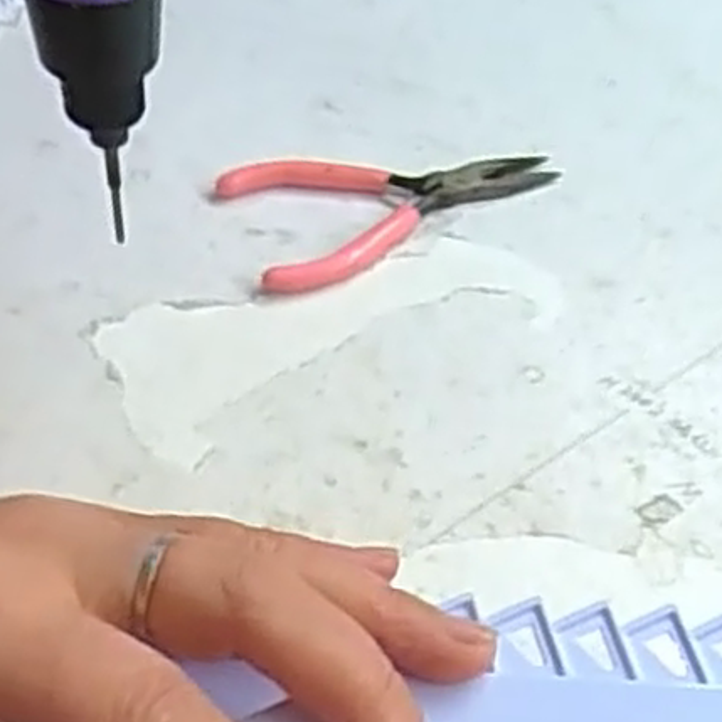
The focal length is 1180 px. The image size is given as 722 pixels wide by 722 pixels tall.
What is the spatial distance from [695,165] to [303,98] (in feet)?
0.519

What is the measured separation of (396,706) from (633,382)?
0.172 m

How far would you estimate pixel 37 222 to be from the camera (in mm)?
428

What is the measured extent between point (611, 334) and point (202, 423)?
13.3cm

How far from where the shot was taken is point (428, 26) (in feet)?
1.691

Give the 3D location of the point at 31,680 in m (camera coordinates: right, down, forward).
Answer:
(-0.053, 0.052, 0.210)

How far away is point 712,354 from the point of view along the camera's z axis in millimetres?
377

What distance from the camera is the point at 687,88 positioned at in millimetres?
478

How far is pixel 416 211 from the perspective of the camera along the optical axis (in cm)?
42.2

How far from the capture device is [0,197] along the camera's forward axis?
0.435 metres

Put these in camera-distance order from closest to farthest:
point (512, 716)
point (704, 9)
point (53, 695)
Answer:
point (53, 695)
point (512, 716)
point (704, 9)

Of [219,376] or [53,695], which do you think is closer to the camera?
[53,695]

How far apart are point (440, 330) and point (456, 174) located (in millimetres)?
73

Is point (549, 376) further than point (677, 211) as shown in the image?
No

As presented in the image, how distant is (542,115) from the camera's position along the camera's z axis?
1.508 ft

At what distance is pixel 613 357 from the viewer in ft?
1.231

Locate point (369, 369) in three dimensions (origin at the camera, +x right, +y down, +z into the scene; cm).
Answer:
(0.3, 0.2, 37.5)

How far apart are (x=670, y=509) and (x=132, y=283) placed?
0.619 ft

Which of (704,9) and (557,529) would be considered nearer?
(557,529)

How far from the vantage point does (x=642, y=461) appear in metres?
0.347

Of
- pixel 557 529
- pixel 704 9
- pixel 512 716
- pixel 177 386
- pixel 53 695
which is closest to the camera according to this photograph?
pixel 53 695

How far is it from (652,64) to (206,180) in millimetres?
196

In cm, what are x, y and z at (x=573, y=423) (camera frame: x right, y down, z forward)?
(6.5, 1.9, 35.8)
